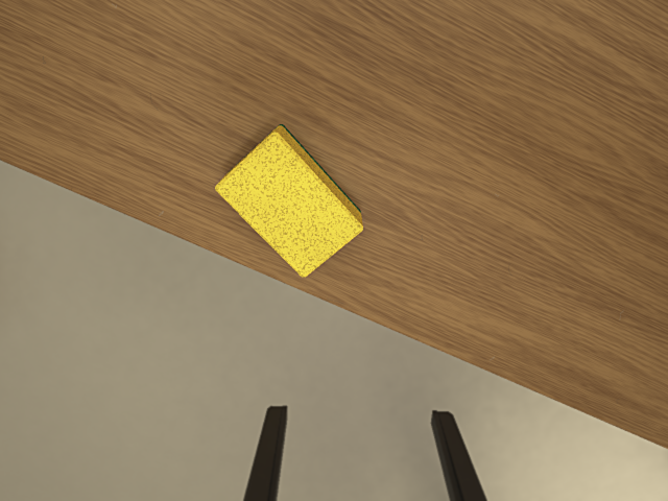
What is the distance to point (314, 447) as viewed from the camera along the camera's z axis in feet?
5.071

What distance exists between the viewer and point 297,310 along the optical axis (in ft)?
4.504

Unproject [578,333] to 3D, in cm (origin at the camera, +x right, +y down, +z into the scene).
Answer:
(19.9, 6.8, 41.4)

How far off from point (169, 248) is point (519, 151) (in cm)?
110.3

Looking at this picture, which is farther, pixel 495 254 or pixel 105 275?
pixel 105 275

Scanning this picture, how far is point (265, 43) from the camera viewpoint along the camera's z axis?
1.099 ft

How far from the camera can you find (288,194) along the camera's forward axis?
333 mm

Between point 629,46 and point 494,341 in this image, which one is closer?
point 629,46

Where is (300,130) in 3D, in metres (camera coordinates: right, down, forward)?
(-0.024, -0.084, 0.356)

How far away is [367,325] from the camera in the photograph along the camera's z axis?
1.388m

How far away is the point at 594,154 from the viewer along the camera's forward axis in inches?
14.18

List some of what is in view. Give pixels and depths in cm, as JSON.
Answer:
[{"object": "sponge", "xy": [291, 201], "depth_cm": 33.4}]

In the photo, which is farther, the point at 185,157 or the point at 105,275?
the point at 105,275

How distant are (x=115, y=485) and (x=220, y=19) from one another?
1682 millimetres

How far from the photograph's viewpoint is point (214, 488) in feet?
5.288

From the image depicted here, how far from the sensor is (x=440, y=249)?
38.8 cm

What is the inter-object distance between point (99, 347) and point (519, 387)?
1.196m

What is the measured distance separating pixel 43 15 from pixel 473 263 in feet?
1.129
